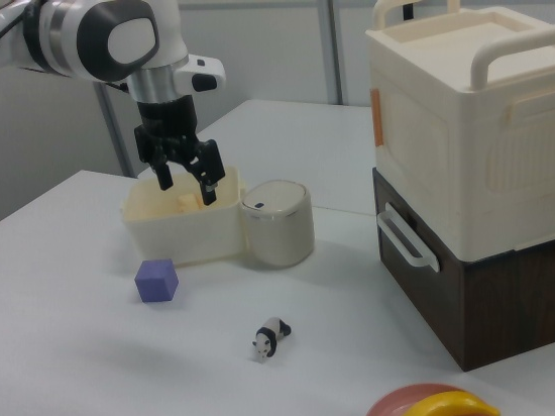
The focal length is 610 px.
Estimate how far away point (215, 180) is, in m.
0.87
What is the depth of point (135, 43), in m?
0.71
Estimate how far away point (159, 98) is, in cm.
80.4
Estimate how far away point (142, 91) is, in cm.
79.9
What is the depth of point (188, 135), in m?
0.86
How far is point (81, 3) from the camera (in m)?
0.68
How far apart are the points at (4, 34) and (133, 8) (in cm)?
15.2
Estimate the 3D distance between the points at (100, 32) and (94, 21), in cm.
1.3
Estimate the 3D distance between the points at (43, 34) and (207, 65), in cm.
20.7
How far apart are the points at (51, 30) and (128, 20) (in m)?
0.09
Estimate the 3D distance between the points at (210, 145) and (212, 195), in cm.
8.2
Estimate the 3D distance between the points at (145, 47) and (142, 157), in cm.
24.2
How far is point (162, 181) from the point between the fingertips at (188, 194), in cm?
4.6
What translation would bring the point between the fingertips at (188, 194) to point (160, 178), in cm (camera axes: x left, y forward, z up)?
4.2, 0.2, 2.5
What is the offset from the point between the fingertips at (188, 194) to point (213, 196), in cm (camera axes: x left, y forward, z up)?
-4.5, -3.3, -0.6
